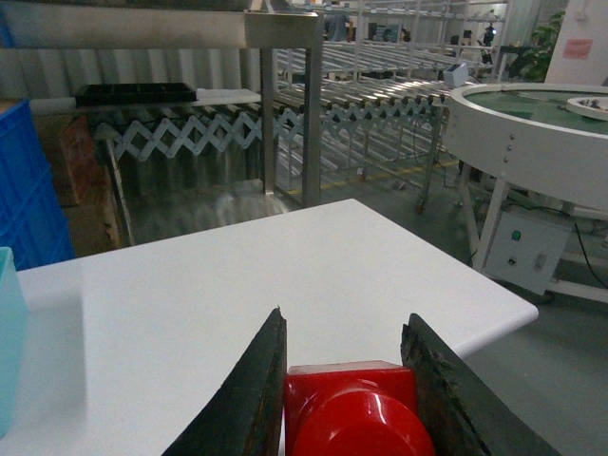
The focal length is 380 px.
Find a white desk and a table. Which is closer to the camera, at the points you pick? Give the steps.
White desk: at (237, 285), depth ≈ 62.2 cm
Table: at (190, 314), depth ≈ 55.2 cm
Compare the depths: 55.2 < 62.2
Closer to the camera: table
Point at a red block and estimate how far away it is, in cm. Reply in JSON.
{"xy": [353, 413], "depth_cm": 7.0}
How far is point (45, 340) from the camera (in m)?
0.492
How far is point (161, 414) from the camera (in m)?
0.402
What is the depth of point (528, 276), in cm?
158.4
